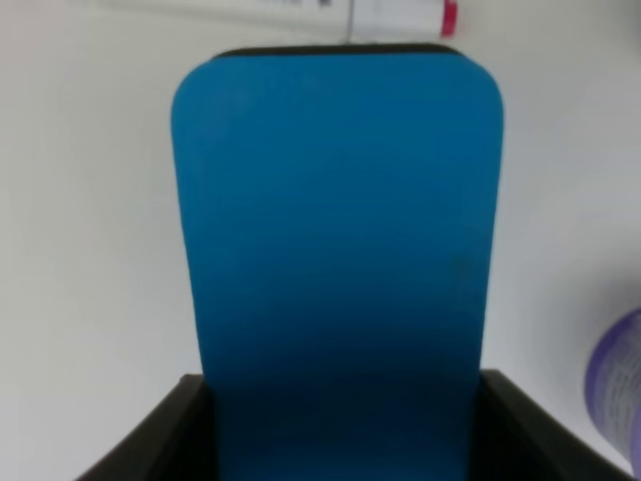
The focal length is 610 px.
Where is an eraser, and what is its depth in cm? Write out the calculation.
Location: (336, 251)
Endpoints: (188, 265), (489, 265)
Apparent span = 489 − 188 = 301 px
Physical span ≈ 5.6 cm
Distance from the camera = focal length × physical span ÷ apparent span = 610 × 5.6 ÷ 301 = 11.3 cm
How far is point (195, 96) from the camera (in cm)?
10.0
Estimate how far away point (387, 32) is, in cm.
21.5
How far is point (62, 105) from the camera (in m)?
0.208
